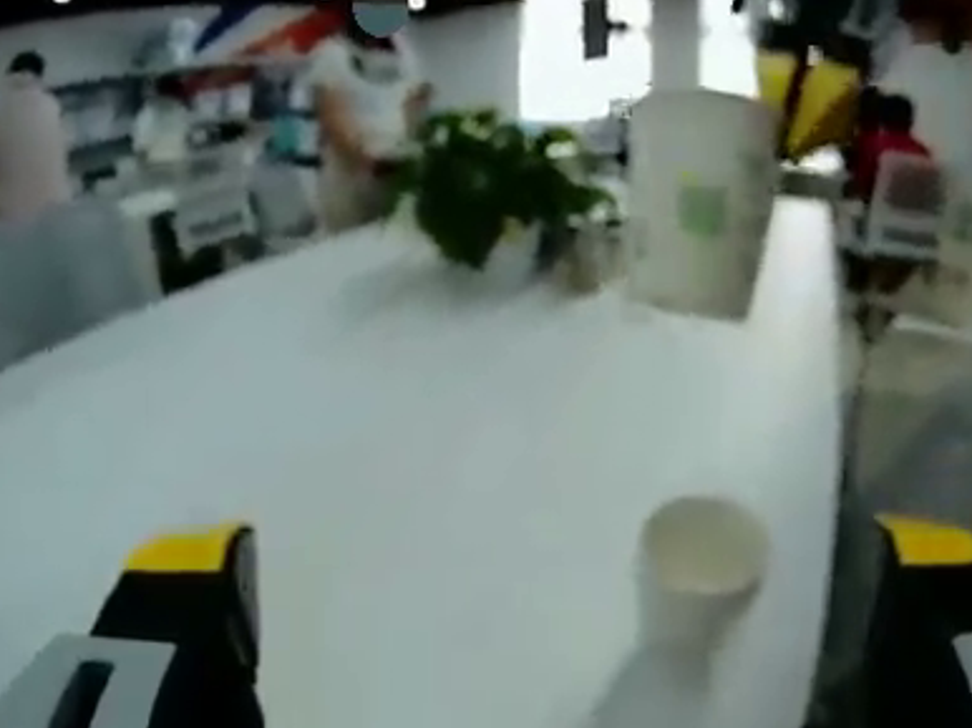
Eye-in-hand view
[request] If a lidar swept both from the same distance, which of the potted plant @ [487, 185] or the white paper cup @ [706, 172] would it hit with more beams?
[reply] The potted plant
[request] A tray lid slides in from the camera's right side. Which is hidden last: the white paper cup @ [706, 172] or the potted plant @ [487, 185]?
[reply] The potted plant
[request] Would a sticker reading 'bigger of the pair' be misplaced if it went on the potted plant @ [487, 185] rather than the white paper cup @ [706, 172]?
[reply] No
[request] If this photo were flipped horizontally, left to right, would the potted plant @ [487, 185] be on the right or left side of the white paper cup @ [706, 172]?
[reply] Right
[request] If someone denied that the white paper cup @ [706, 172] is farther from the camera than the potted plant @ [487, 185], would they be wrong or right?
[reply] Right
